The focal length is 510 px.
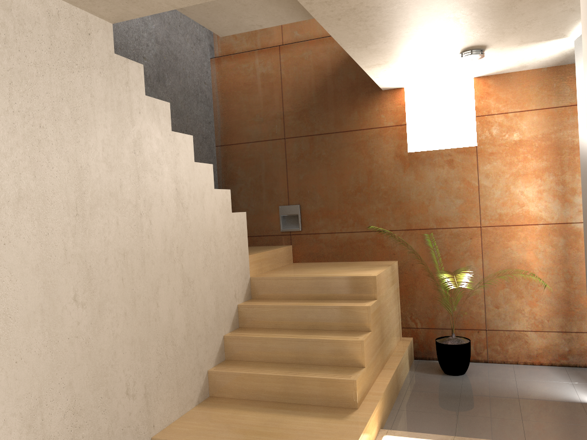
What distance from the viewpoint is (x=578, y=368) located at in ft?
13.9

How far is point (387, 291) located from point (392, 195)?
99cm

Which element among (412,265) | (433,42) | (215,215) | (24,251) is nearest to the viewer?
(24,251)

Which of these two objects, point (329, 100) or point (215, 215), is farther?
point (329, 100)

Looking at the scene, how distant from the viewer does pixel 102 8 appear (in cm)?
256

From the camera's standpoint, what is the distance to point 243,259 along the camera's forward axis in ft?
13.5

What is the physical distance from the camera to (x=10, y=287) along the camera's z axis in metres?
2.10

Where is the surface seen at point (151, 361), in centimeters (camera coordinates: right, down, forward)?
(-82, 82, 294)

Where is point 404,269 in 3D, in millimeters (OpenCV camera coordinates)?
(1034, 462, 4738)

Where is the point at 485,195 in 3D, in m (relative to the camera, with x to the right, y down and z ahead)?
(1.68, -0.22, 4.46)

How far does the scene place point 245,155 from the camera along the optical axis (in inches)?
208

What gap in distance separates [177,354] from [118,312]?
63 cm

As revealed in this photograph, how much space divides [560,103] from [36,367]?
4.22m

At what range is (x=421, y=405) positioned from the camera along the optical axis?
3.66 metres

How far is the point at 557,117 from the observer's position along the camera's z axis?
13.9 feet

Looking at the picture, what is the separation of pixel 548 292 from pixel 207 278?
2.87m

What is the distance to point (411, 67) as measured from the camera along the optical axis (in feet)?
13.2

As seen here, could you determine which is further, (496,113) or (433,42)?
(496,113)

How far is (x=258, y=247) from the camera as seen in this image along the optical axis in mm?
5050

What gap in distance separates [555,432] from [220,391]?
84.2 inches

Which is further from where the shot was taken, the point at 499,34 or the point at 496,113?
the point at 496,113

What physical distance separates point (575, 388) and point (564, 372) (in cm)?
38

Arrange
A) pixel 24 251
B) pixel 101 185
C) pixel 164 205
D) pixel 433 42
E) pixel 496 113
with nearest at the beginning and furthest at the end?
pixel 24 251
pixel 101 185
pixel 164 205
pixel 433 42
pixel 496 113
